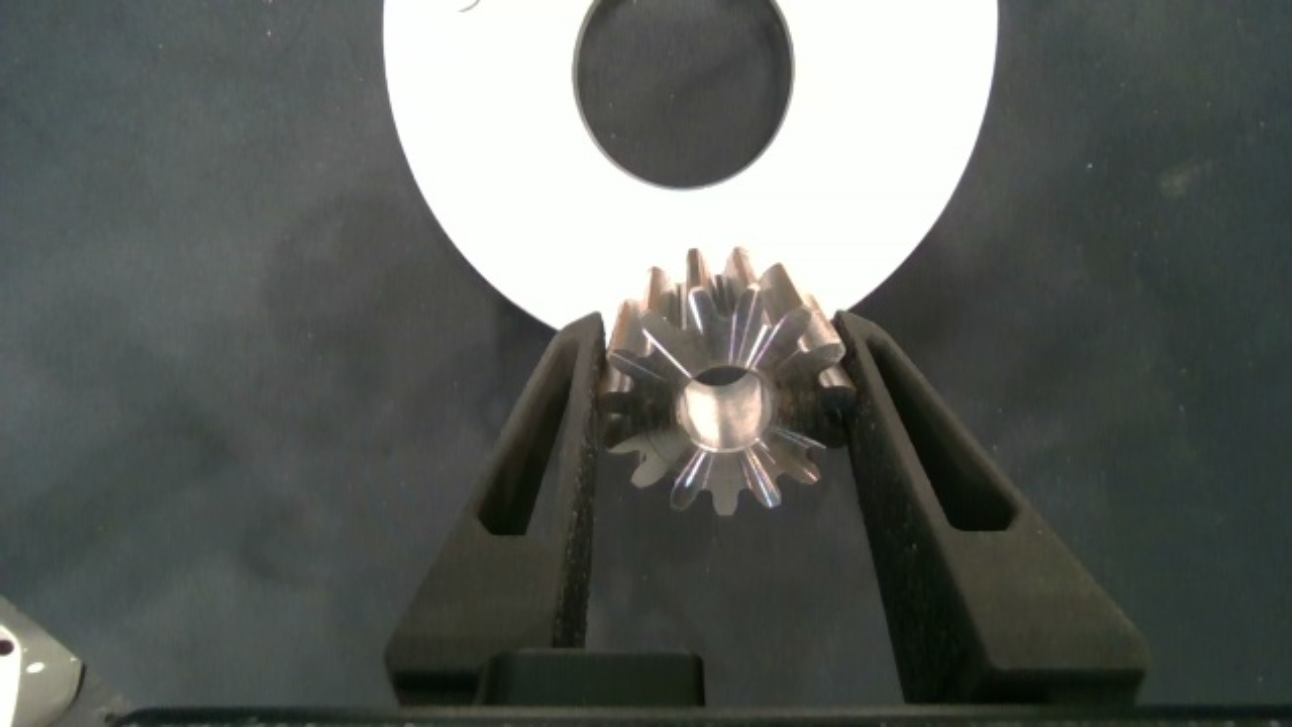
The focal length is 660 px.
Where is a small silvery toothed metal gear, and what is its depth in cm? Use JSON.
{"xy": [723, 386], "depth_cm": 12.1}
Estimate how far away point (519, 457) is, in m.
0.090
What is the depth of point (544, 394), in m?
0.100
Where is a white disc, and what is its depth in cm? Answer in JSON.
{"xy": [562, 229], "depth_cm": 16.4}
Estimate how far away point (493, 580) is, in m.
0.071
